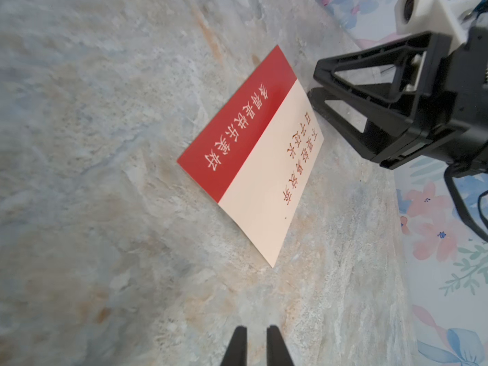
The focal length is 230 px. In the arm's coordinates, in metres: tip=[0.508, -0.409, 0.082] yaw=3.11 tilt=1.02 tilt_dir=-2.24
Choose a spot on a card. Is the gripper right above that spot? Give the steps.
Card: at (249, 158)
Going straight down, the gripper lands at: (184, 316)
Gap right in the image ≈ 0.047 m
Gap up in the image ≈ 0.112 m
Image right, in the arm's axes = (cos(yaw), sin(yaw)) = (cos(3.11), sin(3.11)) = (-1.000, 0.032)
Image up, in the arm's axes = (-sin(yaw), cos(yaw)) = (-0.032, -1.000)
Move = gap right × image right + gap up × image up = 0.047 × (-1.000, 0.032) + 0.112 × (-0.032, -1.000) = (-0.051, -0.110) m
Target = tip + move = (0.508, -0.409) + (-0.051, -0.110) = (0.457, -0.519) m
Length of the move = √((-0.051)² + (-0.110)²) = 0.121 m
Lined up (within 0.02 m)? 0.121 ≥ 0.02, so no
